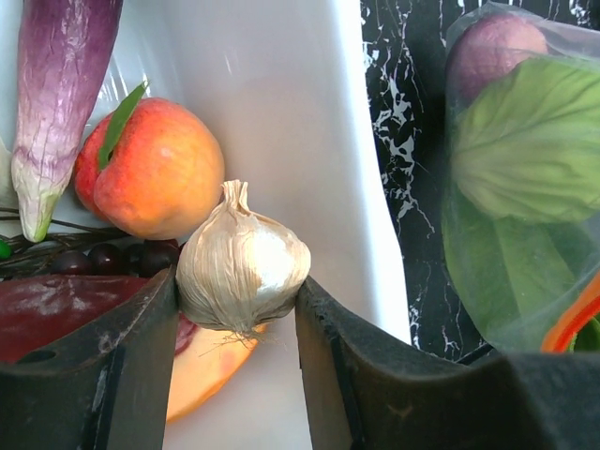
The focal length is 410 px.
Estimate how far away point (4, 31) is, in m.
0.20
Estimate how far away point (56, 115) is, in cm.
18.6
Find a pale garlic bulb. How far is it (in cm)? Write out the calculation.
Location: (245, 257)
Edges: (206, 328), (273, 220)
Span in the image = sqrt((273 - 206)^2 + (328 - 220)^2) = 127 px
Real span ≈ 4.1 cm
Distance from the camera = focal length * real span / span in the image = 410 * 4.1 / 127 = 13.2 cm
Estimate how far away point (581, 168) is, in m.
0.20
